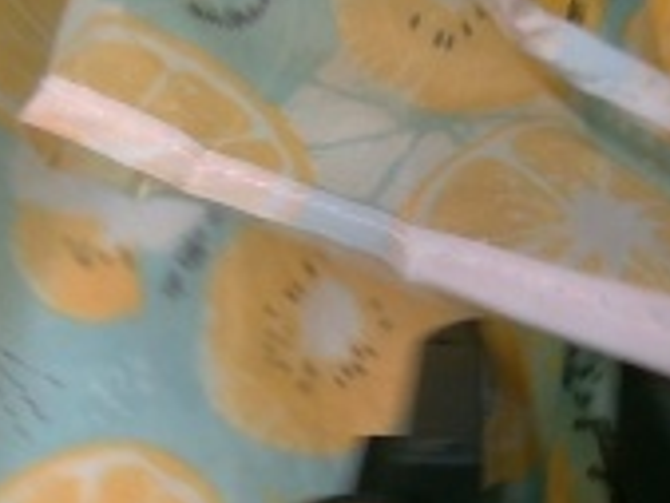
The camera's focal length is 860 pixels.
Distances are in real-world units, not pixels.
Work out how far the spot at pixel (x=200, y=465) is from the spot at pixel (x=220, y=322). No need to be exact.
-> 1 inch
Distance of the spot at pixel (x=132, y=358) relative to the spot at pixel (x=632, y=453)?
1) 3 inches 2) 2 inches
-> 1) 3 inches
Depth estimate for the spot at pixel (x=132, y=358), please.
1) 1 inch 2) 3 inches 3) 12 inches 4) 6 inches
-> 4) 6 inches
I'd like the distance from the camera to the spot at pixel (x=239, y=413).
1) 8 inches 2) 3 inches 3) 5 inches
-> 3) 5 inches
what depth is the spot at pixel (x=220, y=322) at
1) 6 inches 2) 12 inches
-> 1) 6 inches
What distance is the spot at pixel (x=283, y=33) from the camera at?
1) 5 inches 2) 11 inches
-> 1) 5 inches
